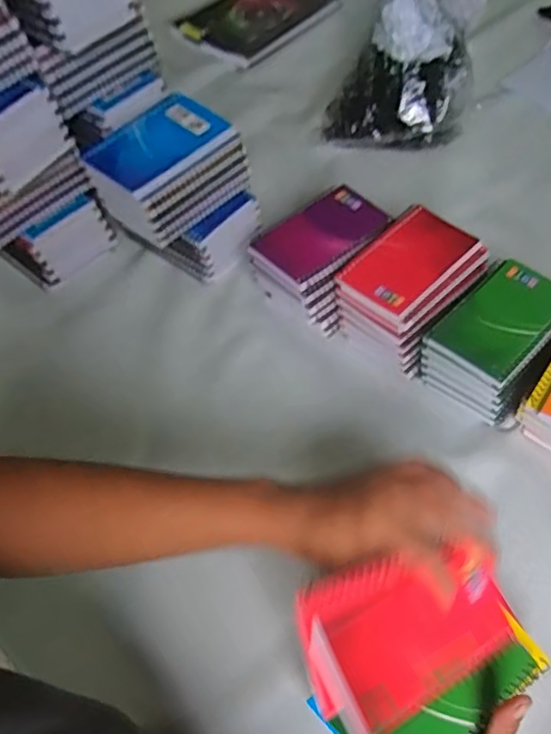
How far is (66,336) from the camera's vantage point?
0.683 meters

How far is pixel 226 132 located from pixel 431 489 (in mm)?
447

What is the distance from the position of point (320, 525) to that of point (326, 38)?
0.859 m

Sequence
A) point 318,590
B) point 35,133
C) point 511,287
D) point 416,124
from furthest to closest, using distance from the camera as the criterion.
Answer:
point 416,124, point 35,133, point 511,287, point 318,590

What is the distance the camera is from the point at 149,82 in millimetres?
756

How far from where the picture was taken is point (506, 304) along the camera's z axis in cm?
53.7

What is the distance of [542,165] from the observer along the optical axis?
735mm

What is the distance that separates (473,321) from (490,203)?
25.9cm

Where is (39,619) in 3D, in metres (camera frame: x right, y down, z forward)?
(-0.185, 0.207, 0.472)

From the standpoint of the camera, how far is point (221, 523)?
36.9cm

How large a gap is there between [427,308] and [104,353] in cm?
33.3

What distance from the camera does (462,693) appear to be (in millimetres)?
325

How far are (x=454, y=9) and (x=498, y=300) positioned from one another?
1.669 feet

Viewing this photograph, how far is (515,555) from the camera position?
0.437 m

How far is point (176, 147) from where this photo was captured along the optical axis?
2.239 feet

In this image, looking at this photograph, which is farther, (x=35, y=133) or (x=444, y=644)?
(x=35, y=133)

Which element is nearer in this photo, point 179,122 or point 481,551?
point 481,551

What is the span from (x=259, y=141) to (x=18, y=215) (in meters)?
0.308

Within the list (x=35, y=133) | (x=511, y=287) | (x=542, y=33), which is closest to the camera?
(x=511, y=287)

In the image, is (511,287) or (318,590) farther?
(511,287)

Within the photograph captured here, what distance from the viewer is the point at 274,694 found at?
0.412m

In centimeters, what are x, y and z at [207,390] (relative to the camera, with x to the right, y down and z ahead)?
(-6.2, 3.5, 63.1)

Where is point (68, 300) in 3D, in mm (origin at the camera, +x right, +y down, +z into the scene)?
(-213, -54, 737)
